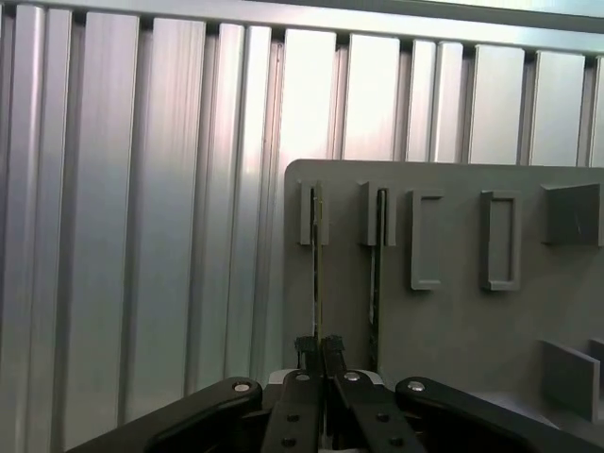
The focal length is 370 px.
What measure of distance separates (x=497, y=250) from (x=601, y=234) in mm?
49

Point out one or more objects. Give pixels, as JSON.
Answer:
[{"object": "gpu", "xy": [316, 274]}]

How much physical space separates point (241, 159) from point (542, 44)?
203 mm

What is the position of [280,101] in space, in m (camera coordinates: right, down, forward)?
(-0.012, -0.080, 0.229)

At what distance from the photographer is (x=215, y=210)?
0.23 meters

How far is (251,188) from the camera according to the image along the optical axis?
0.23m

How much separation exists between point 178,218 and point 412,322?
0.507 ft

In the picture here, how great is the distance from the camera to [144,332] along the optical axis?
0.23 metres

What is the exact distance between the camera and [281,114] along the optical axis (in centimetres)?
22.7

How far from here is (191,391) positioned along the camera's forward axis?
228 millimetres

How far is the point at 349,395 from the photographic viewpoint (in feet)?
0.32

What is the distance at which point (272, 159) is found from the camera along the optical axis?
0.750 feet

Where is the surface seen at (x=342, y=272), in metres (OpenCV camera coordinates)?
(0.024, 0.024, 0.220)

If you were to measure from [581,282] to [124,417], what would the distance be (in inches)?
11.62

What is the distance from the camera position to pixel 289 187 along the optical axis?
21.9 centimetres
